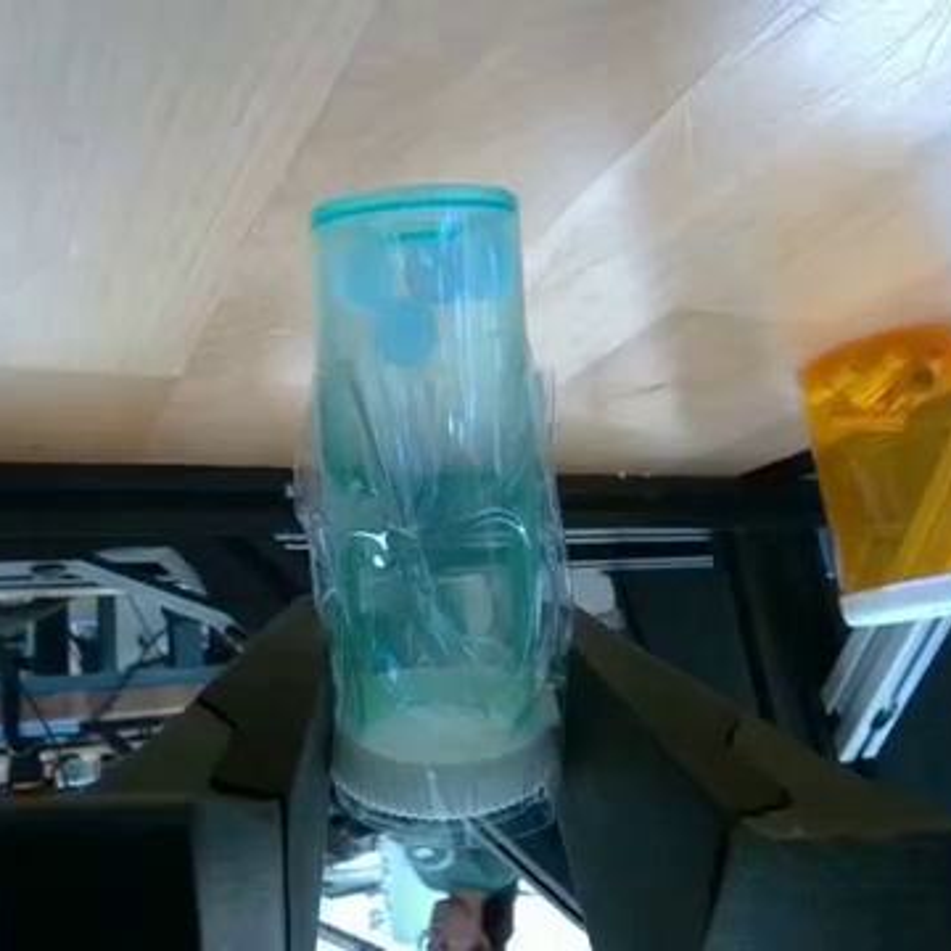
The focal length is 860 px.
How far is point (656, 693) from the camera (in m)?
0.073
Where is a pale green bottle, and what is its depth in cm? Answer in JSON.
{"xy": [418, 476], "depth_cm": 8.6}
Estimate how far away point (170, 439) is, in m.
0.216
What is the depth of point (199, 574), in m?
0.237
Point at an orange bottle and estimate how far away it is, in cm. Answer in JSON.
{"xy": [920, 476], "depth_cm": 19.9}
